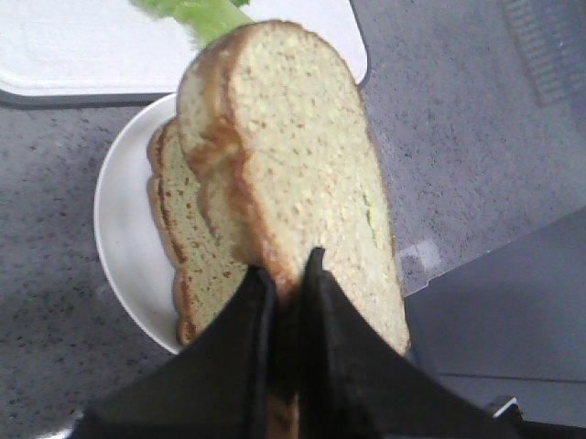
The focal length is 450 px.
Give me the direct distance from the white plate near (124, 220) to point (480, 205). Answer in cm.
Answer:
34.7 centimeters
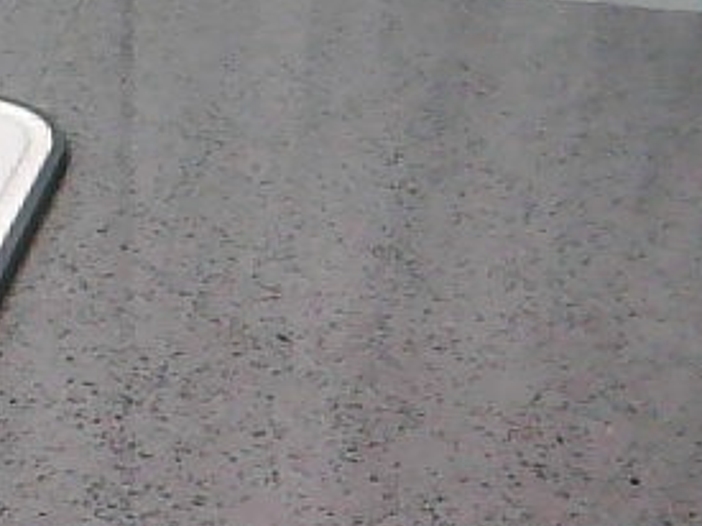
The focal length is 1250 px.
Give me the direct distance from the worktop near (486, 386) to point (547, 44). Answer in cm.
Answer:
30.1 centimeters
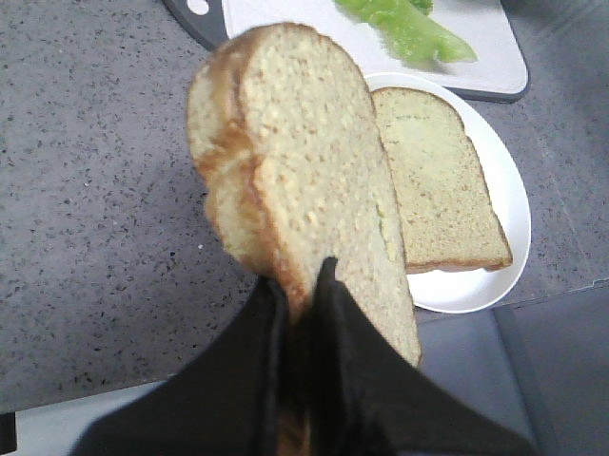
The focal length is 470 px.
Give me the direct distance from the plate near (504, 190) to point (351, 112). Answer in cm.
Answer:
26.7 centimeters
